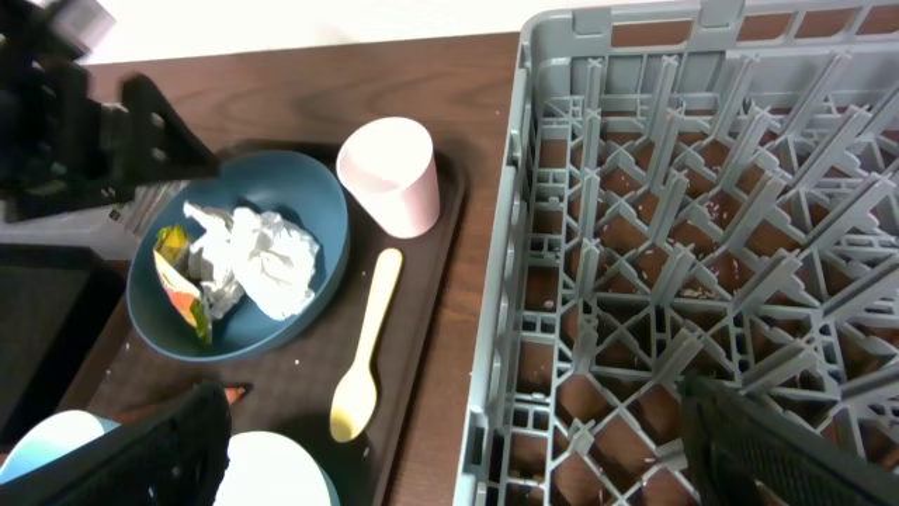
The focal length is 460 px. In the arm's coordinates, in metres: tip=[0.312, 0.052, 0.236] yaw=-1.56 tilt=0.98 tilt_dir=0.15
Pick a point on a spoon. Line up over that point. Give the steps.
Spoon: pixel (354, 401)
Spot straight below the gripper: (522, 489)
Offset right in the picture: about -0.119 m
Offset up in the picture: about 0.060 m
Picture right, in the arm's axes = (cos(yaw), sin(yaw)) = (cos(-1.56), sin(-1.56)) = (0.011, -1.000)
Picture up, in the arm's axes = (-sin(yaw), cos(yaw)) = (1.000, 0.011)
Move = offset right * picture right + offset up * picture up = -0.119 * (0.011, -1.000) + 0.060 * (1.000, 0.011) = (0.059, 0.120) m
New position = tip + move = (0.312, 0.052) + (0.059, 0.120) = (0.371, 0.172) m
Distance to move = sqrt(0.059^2 + 0.120^2) = 0.134 m
Lined up to begin with (within 0.02 m)? 0.134 >= 0.02, so no
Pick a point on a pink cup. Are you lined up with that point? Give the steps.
Pink cup: pixel (385, 159)
Spot straight below the gripper: (522, 489)
Offset right in the picture: about -0.088 m
Offset up in the picture: about 0.240 m
Picture right, in the arm's axes = (cos(yaw), sin(yaw)) = (cos(-1.56), sin(-1.56)) = (0.011, -1.000)
Picture up, in the arm's axes = (-sin(yaw), cos(yaw)) = (1.000, 0.011)
Move = offset right * picture right + offset up * picture up = -0.088 * (0.011, -1.000) + 0.240 * (1.000, 0.011) = (0.239, 0.091) m
New position = tip + move = (0.312, 0.052) + (0.239, 0.091) = (0.551, 0.143) m
Distance to move = sqrt(0.239^2 + 0.091^2) = 0.256 m
Lined up (within 0.02 m)? 0.256 >= 0.02, so no
